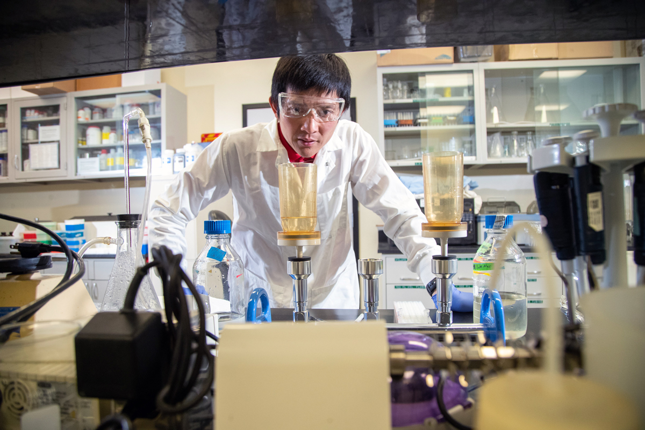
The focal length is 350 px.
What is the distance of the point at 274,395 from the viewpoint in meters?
0.32

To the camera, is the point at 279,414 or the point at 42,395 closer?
the point at 279,414

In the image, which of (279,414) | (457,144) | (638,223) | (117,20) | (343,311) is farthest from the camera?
(457,144)

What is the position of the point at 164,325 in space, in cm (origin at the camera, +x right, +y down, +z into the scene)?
(-17, 12, 39)

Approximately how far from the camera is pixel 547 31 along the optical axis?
0.53 meters

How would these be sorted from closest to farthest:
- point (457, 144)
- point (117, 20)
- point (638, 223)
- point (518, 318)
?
point (638, 223), point (117, 20), point (518, 318), point (457, 144)

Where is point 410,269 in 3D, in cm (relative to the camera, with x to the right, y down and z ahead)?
(28, 17, 113)

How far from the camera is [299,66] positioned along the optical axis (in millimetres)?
1123

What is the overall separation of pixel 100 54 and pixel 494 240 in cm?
92

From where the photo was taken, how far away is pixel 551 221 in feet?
1.32

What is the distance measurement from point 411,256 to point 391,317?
292mm

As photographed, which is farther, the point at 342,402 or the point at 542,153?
the point at 542,153

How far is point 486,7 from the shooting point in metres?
0.50

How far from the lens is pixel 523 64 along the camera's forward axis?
113 inches

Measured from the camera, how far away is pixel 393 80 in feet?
10.0

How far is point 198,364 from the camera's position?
349 mm

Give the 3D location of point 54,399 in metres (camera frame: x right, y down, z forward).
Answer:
(-0.29, 0.20, 0.38)

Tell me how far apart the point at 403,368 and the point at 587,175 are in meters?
0.29

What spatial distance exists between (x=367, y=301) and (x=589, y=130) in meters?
0.48

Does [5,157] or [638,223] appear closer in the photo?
[638,223]

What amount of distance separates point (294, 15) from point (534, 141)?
305cm

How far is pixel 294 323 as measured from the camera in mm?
355

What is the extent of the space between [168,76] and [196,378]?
3846mm
